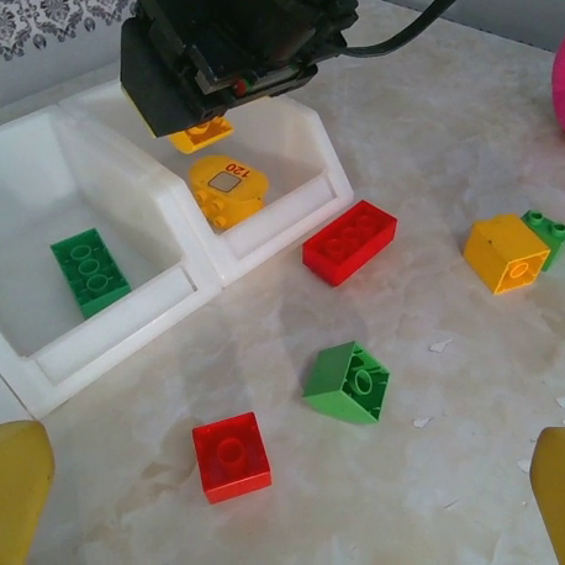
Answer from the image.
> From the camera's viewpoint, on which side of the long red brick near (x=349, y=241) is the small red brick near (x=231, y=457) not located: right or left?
Right.
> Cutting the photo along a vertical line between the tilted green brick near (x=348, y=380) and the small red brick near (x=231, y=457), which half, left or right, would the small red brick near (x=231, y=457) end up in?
Left.
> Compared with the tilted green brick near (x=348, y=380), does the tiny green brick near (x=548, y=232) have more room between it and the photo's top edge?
No.
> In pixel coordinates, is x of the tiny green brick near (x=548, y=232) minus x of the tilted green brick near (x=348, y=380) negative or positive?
Positive.
